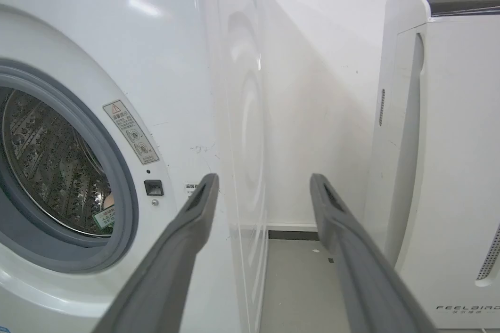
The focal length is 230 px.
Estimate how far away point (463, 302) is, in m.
0.50
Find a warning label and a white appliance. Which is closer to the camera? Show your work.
Warning label: at (116, 109), depth: about 27.0 cm
White appliance: at (461, 223), depth: about 41.8 cm
Depths: 27.0 < 41.8
Answer: warning label
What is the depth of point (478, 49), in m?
0.33
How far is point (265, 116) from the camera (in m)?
0.75
